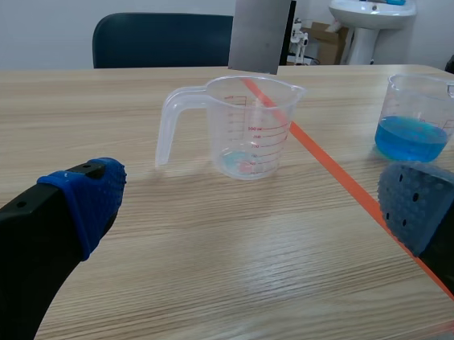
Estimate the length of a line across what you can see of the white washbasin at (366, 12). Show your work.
Actual span ≈ 55.6 cm
Endpoints: (329, 9), (412, 17)
Span in pixels = √((412 - 329)² + (17 - 9)²) = 83 px
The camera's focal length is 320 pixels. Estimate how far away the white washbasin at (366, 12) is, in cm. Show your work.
Depth = focal length × actual span / span in pixels = 320 × 55.6 / 83 = 214.4 cm
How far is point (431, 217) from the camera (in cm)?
8.5
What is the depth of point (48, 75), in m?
0.57
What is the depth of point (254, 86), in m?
0.34
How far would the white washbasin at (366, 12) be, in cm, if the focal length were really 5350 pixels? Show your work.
Depth = focal length × actual span / span in pixels = 5350 × 55.6 / 83 = 3583.9 cm
